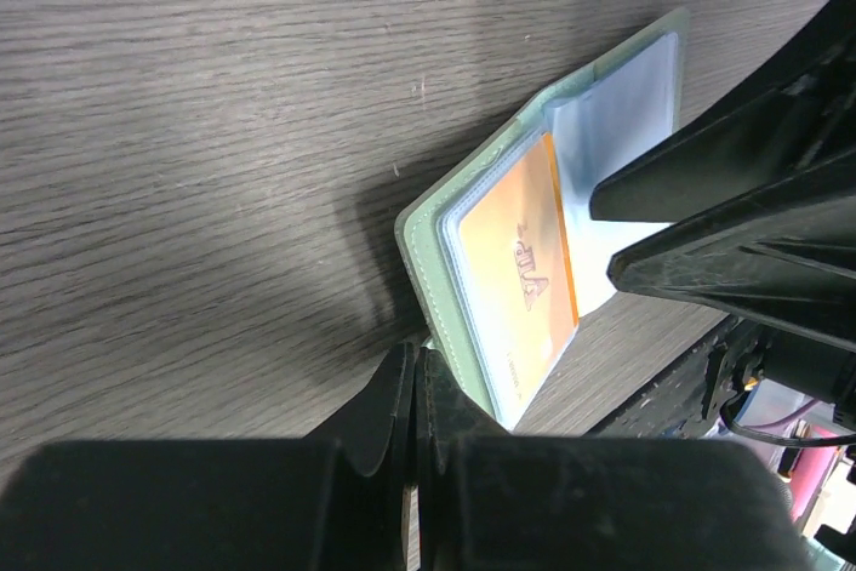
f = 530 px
Question: Please estimate how far the orange card lies ahead of the gripper tips along its pointing axis.
Answer: 38 millimetres

Question: Left or right of the claw is the orange card?
Answer: Right

